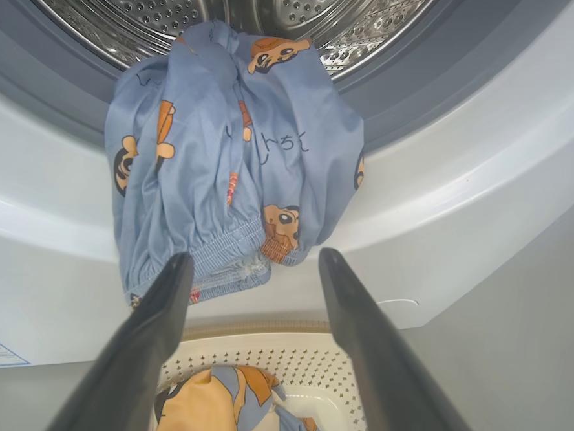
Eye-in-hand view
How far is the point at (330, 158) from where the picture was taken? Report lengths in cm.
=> 17.5 cm
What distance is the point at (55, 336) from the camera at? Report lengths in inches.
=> 10.9 in
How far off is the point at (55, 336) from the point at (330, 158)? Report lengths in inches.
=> 11.6 in
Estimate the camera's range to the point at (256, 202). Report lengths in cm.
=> 16.9 cm
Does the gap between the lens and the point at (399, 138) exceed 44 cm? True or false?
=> False
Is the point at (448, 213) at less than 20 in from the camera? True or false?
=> True
